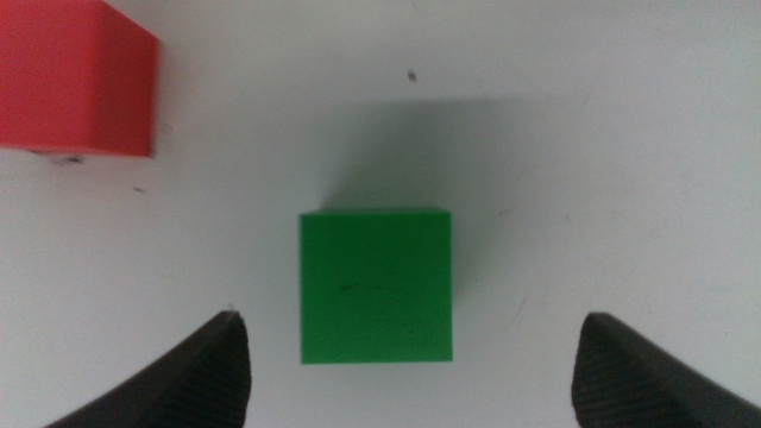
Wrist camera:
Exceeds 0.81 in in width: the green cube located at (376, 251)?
yes
